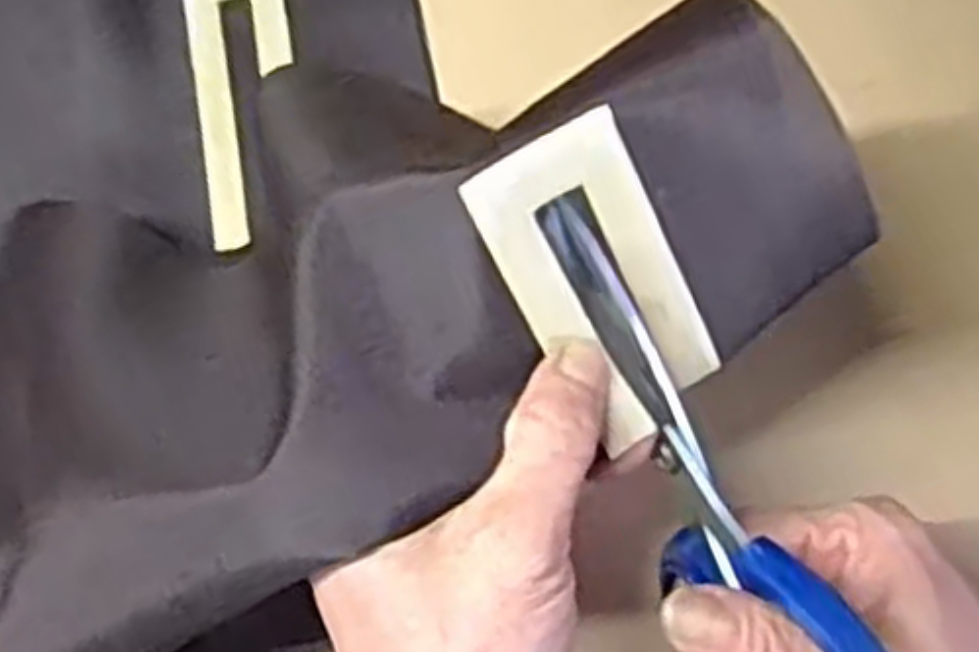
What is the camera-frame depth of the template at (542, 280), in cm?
32.2
